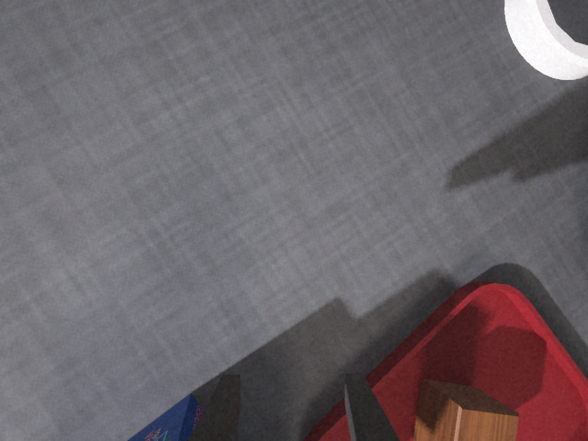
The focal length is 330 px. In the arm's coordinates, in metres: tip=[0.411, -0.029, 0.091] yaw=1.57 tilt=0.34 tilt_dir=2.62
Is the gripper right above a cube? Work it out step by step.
Cube: at (462, 414)
Spot straight below the gripper: (264, 319)
Error right in the image ~ 0.093 m
Error up in the image ~ -0.042 m
Image right, in the arm's axes = (cos(yaw), sin(yaw)) = (cos(1.57), sin(1.57)) = (0.001, 1.000)
Image up, in the arm's axes = (-sin(yaw), cos(yaw)) = (-1.000, 0.001)
Move = error right * image right + error up * image up = 0.093 * (0.001, 1.000) + (-0.042) * (-1.000, 0.001) = (0.042, 0.093) m
Goal = tip + move = (0.411, -0.029) + (0.042, 0.093) = (0.453, 0.064) m
Length of the move = sqrt(0.042**2 + 0.093**2) = 0.102 m
Lined up (within 0.02 m)? 0.102 >= 0.02, so no
